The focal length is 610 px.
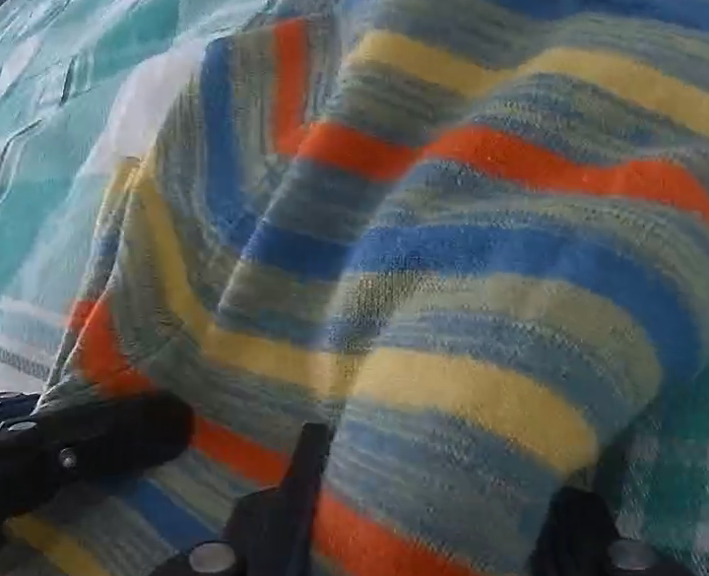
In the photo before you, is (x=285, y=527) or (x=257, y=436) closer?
(x=285, y=527)

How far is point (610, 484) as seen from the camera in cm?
9.4

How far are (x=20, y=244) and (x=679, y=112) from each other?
0.273 m

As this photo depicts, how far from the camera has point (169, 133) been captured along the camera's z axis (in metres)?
0.186

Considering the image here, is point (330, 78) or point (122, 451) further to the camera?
point (330, 78)

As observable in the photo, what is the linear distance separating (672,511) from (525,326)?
0.042 metres

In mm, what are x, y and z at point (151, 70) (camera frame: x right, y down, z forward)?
(-103, -107, 278)

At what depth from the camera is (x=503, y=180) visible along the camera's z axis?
11.2cm

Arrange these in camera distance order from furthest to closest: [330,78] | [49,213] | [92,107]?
[92,107], [49,213], [330,78]

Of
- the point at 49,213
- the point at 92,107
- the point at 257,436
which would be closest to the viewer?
the point at 257,436

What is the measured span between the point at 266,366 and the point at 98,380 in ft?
0.171

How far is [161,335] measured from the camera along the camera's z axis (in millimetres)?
157

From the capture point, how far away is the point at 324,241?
0.459ft

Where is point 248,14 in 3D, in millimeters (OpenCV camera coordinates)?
(-51, -125, 257)

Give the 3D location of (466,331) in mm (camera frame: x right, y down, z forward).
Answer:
(17, 7, 91)

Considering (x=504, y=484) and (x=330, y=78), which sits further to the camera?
(x=330, y=78)

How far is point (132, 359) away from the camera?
0.155 m

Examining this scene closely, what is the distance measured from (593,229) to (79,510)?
140mm

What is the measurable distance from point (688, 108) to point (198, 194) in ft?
0.434

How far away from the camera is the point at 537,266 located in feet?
0.302

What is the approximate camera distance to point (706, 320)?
0.283 feet

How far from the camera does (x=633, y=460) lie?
94mm

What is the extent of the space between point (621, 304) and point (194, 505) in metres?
0.102
